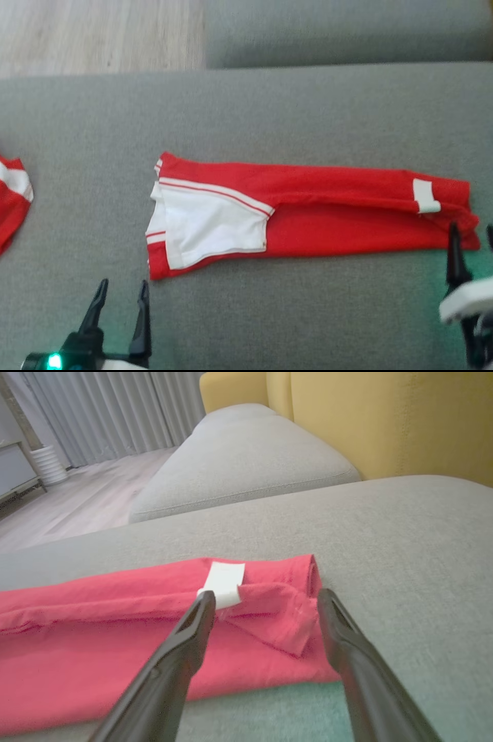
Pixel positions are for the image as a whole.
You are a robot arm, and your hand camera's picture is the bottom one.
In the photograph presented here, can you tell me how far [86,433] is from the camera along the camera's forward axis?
333.2cm

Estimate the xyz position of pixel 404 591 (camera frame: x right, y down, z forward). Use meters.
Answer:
(0.116, 0.025, 0.176)

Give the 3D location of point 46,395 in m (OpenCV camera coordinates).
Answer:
(-2.314, -1.871, 3.103)

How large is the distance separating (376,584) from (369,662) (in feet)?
0.44

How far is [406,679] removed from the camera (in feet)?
0.42

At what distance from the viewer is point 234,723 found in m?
0.13

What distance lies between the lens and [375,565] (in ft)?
0.67

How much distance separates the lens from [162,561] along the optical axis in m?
0.27

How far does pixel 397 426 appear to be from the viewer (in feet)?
1.52

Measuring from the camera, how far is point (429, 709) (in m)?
0.12

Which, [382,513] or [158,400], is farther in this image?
[158,400]

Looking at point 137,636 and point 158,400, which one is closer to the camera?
point 137,636

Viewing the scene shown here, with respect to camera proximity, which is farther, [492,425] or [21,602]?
[492,425]

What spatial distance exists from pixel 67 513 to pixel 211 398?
1633mm

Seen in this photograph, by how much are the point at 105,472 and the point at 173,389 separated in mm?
1257

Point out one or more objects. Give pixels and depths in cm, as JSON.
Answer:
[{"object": "white label", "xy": [223, 580], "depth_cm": 18.1}]

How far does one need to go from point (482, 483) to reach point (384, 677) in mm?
626

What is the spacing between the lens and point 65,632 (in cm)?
19.2
